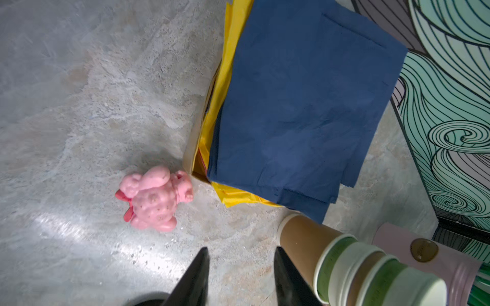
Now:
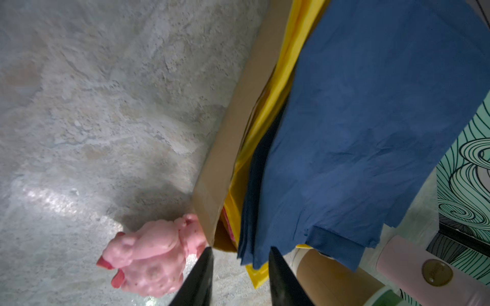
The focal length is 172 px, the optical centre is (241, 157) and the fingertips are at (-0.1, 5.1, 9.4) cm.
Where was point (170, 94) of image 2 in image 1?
[164, 87]
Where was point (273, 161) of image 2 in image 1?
[227, 116]
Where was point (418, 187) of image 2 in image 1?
[364, 152]
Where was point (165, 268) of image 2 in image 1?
[161, 196]
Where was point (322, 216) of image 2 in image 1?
[288, 178]
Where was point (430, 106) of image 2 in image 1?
[355, 86]
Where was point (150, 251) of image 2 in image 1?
[151, 181]
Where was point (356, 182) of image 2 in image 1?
[309, 148]
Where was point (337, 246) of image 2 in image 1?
[303, 203]
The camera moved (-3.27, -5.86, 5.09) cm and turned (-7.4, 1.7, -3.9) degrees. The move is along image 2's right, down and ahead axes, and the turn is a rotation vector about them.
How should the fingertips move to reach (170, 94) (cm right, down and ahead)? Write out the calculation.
Same point in image 1: (164, 87)
Lens distortion: small
Corrected for the turn = (164, 87) rotated by (7.4, -1.7, 3.9) degrees = (158, 52)
Disparity in y = 52 − 94 = -42 px
Pixels from centre = 52 − 157 = -105 px
Depth = (focal length × move down − pixels from centre × move ahead) / disparity = (172 × (-5.86) − (-105) × 5.09) / (-42) = (-1007.92 − (-534.45)) / (-42) = -473.47 / (-42) = 11.3 cm
Right of the camera ≈ -4.6 cm
Down from the camera ≈ -3.9 cm
From the fingertips = (right, down, depth) − fingertips = (-4.6, -3.9, 11.3) − (-0.1, 5.1, 9.4) = (-4.5, -9.0, 1.9) cm
Between the fingers? no
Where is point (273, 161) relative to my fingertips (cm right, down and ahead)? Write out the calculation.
Same point in image 1: (227, 116)
Lens distortion: small
Corrected for the turn = (227, 116) rotated by (7.4, -1.7, 3.9) degrees = (225, 90)
Disparity in y = 90 − 161 = -71 px
Pixels from centre = 90 − 157 = -67 px
Depth = (focal length × move down − pixels from centre × move ahead) / disparity = (172 × (-5.86) − (-67) × 5.09) / (-71) = (-1007.92 − (-341.03)) / (-71) = -666.89 / (-71) = 9.4 cm
Right of the camera = (x − centre x) × depth / focal length = (273 − 241) × 9.4 / 172 = 1.7 cm
Down from the camera = (y − centre y) × depth / focal length = (161 − 157) × 9.4 / 172 = 0.2 cm
From the fingertips = (right, down, depth) − fingertips = (1.7, 0.2, 9.4) − (-0.1, 5.1, 9.4) = (1.8, -4.9, 0.0) cm
Between the fingers? no
